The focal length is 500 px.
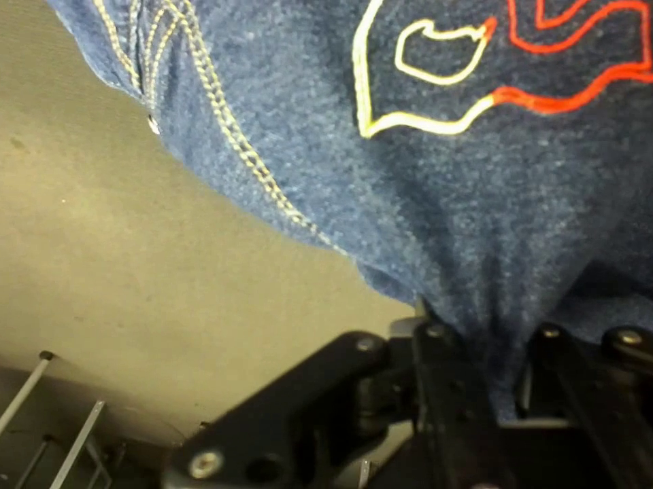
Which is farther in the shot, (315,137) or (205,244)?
(205,244)

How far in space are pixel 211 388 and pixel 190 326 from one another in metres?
0.63

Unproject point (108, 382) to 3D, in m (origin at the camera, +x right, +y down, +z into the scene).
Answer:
(-1.350, 0.858, 3.203)

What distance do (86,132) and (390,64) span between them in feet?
6.16

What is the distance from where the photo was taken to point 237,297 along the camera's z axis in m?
2.27

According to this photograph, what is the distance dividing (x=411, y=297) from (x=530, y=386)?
4.3 centimetres

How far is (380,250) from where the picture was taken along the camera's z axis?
0.13m

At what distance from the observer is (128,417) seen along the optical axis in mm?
3519

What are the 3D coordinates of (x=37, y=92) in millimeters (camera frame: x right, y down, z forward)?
(-943, -498, 1704)

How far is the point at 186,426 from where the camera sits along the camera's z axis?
3.45 m

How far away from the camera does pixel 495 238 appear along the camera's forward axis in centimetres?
11.9

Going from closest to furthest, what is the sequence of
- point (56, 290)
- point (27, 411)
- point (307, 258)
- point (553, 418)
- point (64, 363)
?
point (553, 418), point (307, 258), point (56, 290), point (64, 363), point (27, 411)

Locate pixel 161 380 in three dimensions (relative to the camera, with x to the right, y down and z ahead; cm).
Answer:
(-97.6, 81.2, 304.0)

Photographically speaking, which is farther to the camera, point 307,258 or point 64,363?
point 64,363

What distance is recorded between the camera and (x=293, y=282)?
2117mm

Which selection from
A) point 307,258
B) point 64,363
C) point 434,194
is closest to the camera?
point 434,194

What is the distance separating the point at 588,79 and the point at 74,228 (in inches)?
92.32

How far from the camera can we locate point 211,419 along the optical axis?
3.30 meters

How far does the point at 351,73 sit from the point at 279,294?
2.10m

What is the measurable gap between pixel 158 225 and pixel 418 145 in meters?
2.04

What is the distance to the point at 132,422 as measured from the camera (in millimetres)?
3589

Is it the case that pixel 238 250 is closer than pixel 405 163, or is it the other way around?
pixel 405 163

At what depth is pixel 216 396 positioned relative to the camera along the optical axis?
304.1cm
